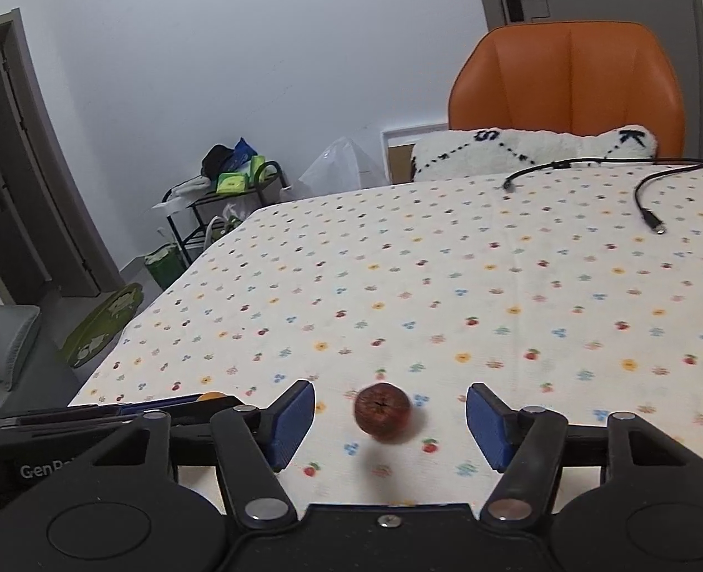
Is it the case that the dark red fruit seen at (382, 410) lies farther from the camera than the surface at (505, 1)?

nope

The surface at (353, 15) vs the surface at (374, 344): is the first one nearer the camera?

nope

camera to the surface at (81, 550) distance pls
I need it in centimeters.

4.0

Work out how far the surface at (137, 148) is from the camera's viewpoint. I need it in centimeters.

203.0

